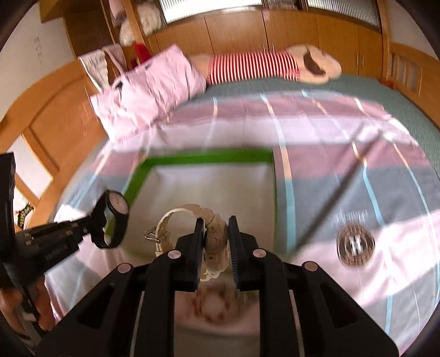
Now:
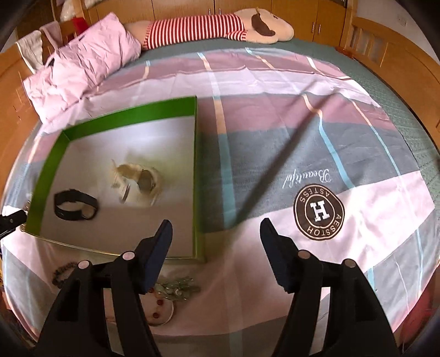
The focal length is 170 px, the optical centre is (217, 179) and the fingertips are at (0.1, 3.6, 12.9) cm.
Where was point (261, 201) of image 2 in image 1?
[314, 234]
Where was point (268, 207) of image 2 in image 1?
[319, 239]
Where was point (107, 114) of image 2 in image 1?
[186, 149]
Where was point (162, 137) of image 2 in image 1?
[237, 177]
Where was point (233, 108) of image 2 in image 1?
[296, 156]
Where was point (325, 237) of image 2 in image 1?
[357, 265]
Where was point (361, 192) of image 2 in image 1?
[391, 229]
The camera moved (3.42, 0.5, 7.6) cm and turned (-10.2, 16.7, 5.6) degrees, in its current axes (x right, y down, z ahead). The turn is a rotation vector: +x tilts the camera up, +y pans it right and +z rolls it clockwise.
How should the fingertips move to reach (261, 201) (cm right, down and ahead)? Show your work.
Same point in image 1: (314, 234)
Lens distortion: too large to triangulate
Estimated depth ≈ 19.5 cm
Right of the camera ≈ 5.2 cm
Down from the camera ≈ 2.7 cm
Offset = (right, down, depth) − fingertips = (5.2, 2.7, 19.5) − (0.1, 3.6, 12.9) = (5.1, -0.9, 6.6) cm
Between the fingers? no
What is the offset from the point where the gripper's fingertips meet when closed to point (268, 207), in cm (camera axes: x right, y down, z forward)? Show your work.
Same point in image 1: (319, 239)
Lens distortion: too large to triangulate
Estimated depth ≈ 20.0 cm
Right of the camera ≈ 6.3 cm
Down from the camera ≈ 3.4 cm
Offset = (right, down, depth) − fingertips = (6.3, 3.4, 20.0) − (0.1, 3.6, 12.9) = (6.2, -0.2, 7.1) cm
Between the fingers? no
